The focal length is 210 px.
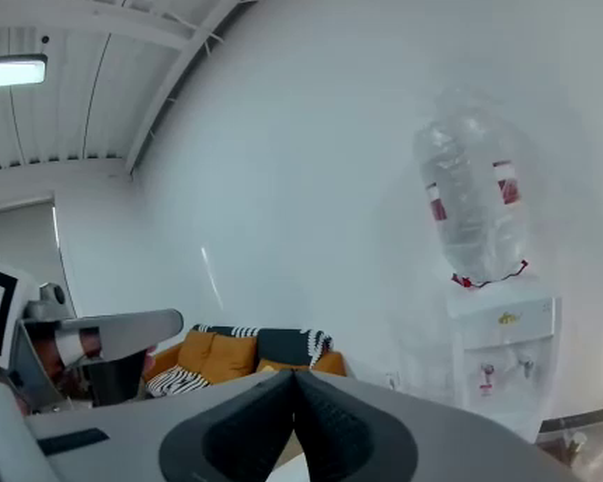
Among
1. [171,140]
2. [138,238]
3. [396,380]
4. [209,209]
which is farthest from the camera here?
[138,238]

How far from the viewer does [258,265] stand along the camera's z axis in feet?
4.096

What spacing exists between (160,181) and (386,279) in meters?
2.283

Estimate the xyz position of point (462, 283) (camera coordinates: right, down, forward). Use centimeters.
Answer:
(44.2, 10.7, 49.5)

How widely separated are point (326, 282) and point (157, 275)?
229.7 cm

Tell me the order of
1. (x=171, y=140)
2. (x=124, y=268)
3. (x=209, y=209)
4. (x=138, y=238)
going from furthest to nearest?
(x=138, y=238) > (x=124, y=268) > (x=171, y=140) > (x=209, y=209)

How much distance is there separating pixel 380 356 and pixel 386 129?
3.195 ft

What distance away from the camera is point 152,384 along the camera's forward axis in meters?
1.252

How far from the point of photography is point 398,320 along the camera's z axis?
80.4cm

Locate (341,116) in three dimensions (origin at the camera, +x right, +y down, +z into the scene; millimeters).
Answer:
(171, -534, 848)

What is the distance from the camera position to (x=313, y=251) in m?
1.017

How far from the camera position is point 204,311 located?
1.751m

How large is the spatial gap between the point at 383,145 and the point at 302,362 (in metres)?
1.076

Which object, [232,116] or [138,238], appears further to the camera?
[138,238]

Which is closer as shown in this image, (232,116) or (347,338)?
(347,338)

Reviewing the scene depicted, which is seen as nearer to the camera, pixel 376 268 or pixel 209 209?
pixel 376 268

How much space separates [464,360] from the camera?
1.373 ft

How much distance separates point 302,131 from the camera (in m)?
0.968

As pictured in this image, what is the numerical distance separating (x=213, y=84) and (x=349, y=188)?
1320 mm

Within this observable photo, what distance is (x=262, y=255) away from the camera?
1221 mm

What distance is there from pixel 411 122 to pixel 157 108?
83.85 inches

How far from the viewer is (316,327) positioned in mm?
1060

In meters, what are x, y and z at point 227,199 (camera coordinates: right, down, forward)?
(-0.481, -0.278, 1.342)
